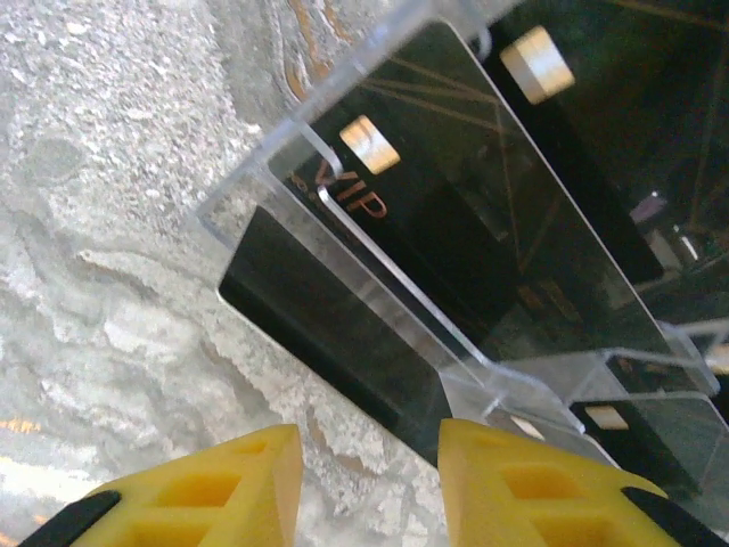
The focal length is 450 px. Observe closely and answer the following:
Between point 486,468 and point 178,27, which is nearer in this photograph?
point 486,468

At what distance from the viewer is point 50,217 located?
112 millimetres

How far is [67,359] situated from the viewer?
0.12 meters

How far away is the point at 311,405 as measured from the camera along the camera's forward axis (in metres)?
0.15

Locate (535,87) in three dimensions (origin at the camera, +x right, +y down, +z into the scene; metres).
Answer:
(0.031, -0.034, 0.080)

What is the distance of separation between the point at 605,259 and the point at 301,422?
4.05 inches

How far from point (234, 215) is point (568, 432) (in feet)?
0.38

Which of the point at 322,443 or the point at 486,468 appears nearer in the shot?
the point at 486,468

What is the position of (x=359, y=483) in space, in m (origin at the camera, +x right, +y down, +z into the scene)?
(-0.002, 0.075, 0.158)

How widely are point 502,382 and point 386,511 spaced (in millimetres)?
72

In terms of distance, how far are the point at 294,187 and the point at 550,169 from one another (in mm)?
57

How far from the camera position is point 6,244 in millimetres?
109

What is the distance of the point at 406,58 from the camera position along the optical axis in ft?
0.25

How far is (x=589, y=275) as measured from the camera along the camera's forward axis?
9.6 centimetres

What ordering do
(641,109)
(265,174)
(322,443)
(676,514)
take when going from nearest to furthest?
(676,514) → (641,109) → (265,174) → (322,443)

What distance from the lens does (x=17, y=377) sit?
11.4 cm

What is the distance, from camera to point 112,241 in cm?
11.8
